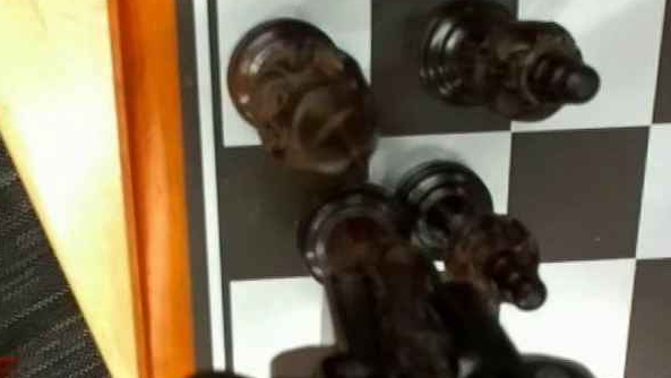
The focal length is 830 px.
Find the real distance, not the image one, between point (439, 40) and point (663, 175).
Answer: Roughly 0.080 m
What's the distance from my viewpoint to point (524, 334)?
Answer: Roughly 0.253 m
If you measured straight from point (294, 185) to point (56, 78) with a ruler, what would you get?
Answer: Roughly 0.075 m
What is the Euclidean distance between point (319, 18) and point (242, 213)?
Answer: Roughly 0.056 m
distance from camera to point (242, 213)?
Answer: Roughly 0.230 m
